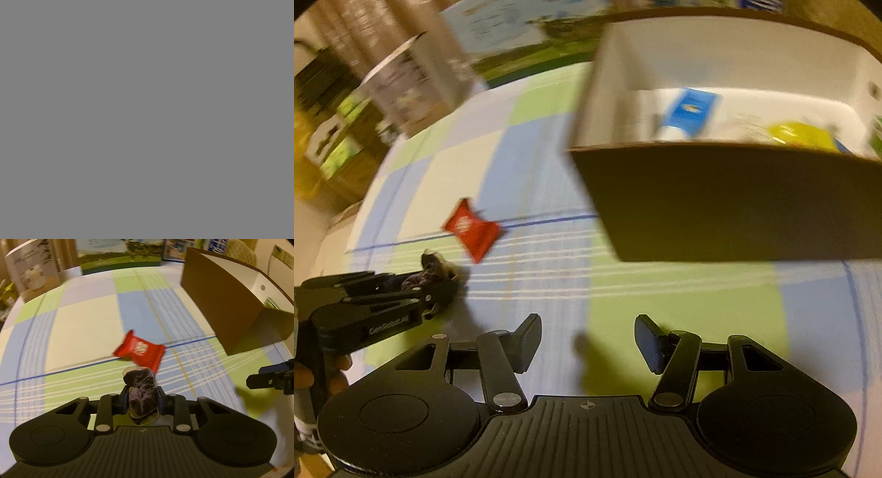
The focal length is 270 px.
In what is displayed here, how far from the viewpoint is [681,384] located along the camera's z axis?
0.063m

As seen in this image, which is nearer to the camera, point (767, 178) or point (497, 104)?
point (767, 178)

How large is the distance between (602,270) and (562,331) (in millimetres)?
58

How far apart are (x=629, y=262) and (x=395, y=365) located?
182 millimetres

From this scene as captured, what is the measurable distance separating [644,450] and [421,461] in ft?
0.140

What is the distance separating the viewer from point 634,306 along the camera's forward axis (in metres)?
0.200

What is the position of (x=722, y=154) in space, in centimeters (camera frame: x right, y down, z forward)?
(5.7, -4.2, 10.1)

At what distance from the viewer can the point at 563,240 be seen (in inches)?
9.61

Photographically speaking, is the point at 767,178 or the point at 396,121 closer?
the point at 767,178

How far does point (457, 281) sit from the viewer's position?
0.249m

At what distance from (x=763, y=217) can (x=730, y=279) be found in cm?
6.6

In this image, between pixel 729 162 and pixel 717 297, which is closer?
pixel 729 162

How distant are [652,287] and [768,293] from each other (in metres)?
0.091

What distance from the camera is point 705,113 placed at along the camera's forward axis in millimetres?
256

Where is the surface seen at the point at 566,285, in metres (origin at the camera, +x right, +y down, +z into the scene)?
(-0.017, 0.025, 0.223)

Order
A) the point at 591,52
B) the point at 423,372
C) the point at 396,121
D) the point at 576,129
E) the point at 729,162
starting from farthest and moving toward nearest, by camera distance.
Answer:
the point at 396,121, the point at 591,52, the point at 576,129, the point at 729,162, the point at 423,372

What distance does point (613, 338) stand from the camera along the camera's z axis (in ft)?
0.634

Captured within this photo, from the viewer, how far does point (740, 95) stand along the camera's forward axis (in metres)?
0.264

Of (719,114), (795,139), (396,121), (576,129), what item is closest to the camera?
(576,129)

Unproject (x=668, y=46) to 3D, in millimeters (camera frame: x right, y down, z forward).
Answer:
(93, -242, 240)

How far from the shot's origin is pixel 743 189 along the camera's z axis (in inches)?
4.62

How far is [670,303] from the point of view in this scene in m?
0.192

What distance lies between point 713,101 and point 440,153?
41.6 cm
